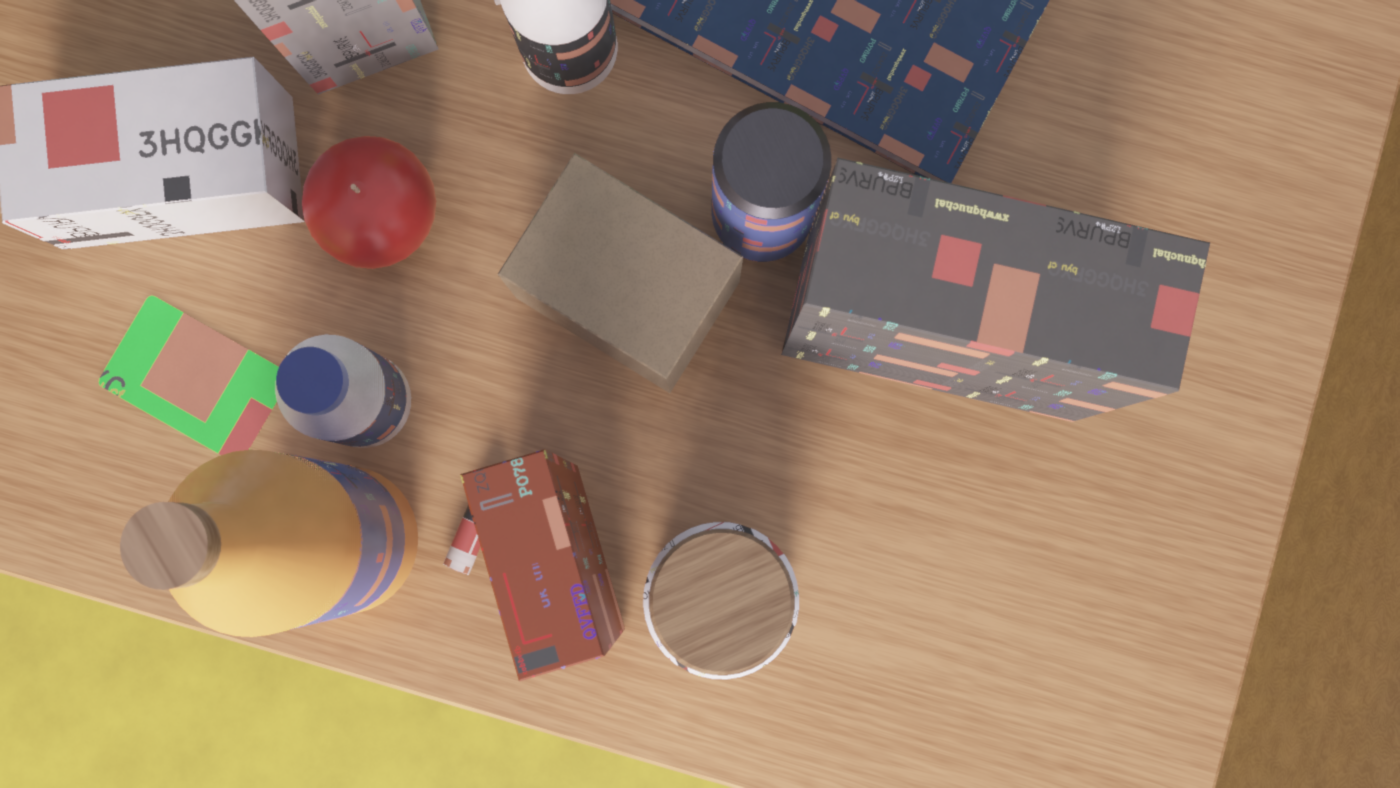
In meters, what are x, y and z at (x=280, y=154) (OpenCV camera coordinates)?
(-0.209, -0.119, 0.868)

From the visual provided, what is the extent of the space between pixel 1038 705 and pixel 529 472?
327 mm

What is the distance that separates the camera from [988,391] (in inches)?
33.47

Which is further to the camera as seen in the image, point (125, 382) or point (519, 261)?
point (125, 382)

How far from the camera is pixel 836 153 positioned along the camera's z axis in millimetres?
911

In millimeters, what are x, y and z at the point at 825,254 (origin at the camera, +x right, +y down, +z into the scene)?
(50, -56, 701)

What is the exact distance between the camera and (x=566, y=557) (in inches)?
27.80

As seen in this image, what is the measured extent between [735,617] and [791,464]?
0.493 feet

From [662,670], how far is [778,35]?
33.1 centimetres

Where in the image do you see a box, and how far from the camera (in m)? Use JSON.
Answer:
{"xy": [149, 154], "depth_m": 0.829}

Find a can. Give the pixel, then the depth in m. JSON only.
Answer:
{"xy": [768, 180], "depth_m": 0.774}

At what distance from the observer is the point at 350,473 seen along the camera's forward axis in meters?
0.80

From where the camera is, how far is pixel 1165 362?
2.287 ft

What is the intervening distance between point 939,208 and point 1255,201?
0.28 m

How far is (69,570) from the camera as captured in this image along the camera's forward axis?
2.935ft

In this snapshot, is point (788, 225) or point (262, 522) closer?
point (262, 522)

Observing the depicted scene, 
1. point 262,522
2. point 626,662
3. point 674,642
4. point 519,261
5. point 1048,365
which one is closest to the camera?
point 262,522

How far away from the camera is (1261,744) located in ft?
3.98

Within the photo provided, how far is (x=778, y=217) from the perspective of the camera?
77.6 centimetres
